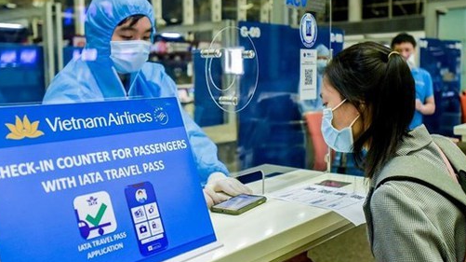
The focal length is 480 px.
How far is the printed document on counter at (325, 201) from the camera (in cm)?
163.9
